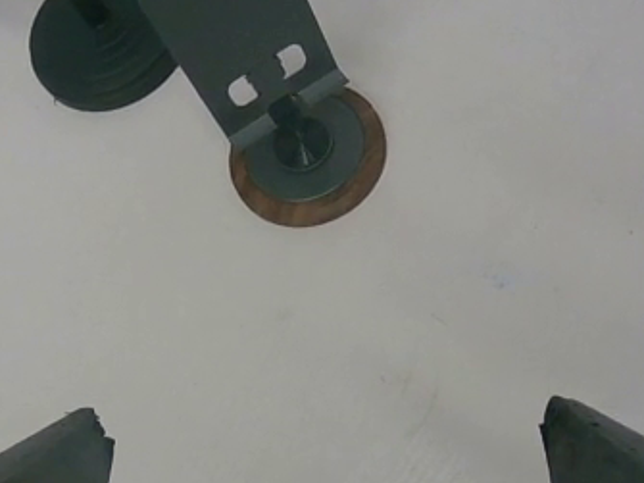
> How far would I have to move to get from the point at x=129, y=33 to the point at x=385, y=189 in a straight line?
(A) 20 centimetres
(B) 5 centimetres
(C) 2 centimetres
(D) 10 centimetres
(A) 20 centimetres
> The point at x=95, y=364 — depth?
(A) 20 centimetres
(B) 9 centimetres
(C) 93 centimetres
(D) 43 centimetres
(D) 43 centimetres
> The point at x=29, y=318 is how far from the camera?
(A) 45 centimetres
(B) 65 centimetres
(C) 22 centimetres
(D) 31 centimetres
(A) 45 centimetres
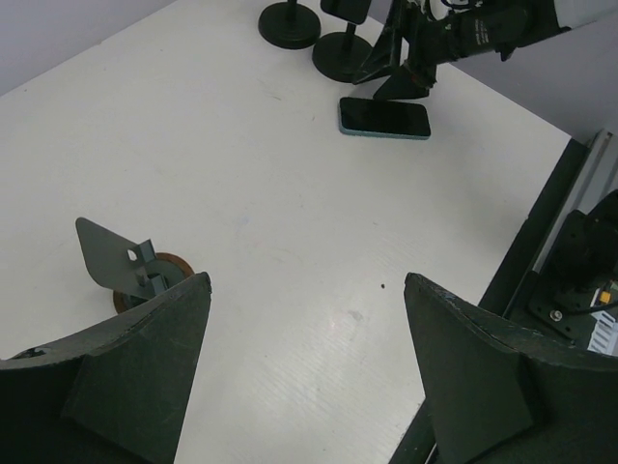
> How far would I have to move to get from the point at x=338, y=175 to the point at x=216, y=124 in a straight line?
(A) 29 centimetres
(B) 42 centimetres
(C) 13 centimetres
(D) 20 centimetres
(D) 20 centimetres
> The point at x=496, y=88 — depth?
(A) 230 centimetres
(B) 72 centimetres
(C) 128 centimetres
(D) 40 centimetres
(B) 72 centimetres
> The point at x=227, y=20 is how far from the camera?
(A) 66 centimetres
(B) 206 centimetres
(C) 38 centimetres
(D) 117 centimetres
(A) 66 centimetres
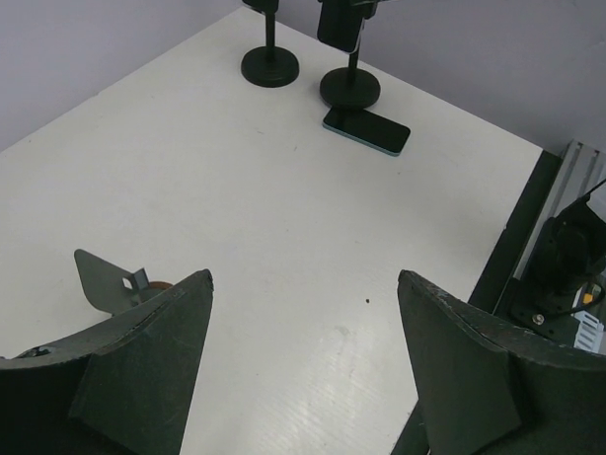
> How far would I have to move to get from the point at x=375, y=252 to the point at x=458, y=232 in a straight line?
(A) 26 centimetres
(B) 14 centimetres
(B) 14 centimetres
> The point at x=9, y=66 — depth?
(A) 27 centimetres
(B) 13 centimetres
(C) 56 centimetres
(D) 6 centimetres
(C) 56 centimetres
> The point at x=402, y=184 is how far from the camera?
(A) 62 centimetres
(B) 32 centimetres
(A) 62 centimetres
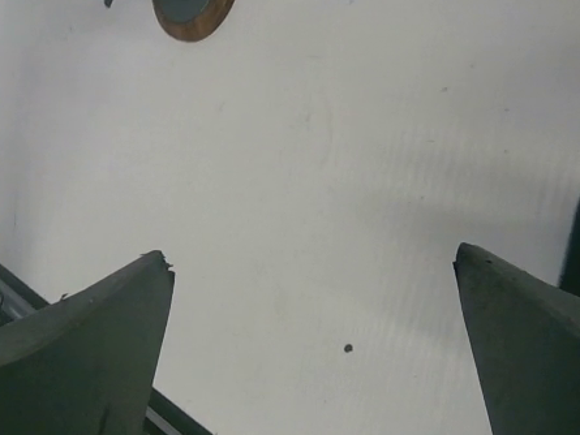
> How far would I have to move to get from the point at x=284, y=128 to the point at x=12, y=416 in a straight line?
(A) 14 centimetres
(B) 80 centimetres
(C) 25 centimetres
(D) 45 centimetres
(C) 25 centimetres
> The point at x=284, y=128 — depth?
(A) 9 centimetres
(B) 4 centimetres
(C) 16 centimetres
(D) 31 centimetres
(D) 31 centimetres
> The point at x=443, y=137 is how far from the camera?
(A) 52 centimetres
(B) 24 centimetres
(B) 24 centimetres
